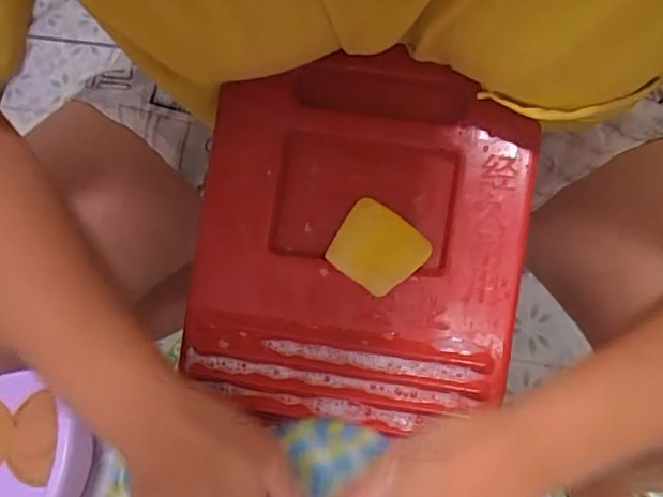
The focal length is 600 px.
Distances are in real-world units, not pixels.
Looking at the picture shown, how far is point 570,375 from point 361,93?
8.00 inches

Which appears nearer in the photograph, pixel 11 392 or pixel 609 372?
pixel 609 372

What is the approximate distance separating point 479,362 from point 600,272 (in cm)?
12.9

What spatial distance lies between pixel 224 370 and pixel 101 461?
0.568 meters

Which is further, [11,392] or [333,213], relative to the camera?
[11,392]

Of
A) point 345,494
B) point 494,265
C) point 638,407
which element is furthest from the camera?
point 494,265

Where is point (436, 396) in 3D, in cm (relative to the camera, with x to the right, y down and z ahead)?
(6.2, 8.7, 34.5)

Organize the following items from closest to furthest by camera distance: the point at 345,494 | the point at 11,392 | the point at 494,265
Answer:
1. the point at 345,494
2. the point at 494,265
3. the point at 11,392

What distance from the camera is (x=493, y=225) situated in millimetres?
346

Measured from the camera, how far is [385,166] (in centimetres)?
36.9

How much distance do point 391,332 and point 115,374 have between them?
15.1 cm

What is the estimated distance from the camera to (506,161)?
13.55 inches

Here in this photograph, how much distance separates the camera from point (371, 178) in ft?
1.214

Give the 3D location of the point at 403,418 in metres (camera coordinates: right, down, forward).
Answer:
(0.042, 0.100, 0.347)

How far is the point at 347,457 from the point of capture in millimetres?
329

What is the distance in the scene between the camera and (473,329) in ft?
1.129

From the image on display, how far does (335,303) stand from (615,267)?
19.5 centimetres

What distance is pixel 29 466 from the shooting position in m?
0.830

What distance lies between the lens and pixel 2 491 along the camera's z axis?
925mm

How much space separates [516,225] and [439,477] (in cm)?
14.7

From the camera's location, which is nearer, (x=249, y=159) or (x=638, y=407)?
(x=638, y=407)

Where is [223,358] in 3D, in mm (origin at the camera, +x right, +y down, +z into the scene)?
(-65, 66, 365)

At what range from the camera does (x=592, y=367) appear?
0.292 m
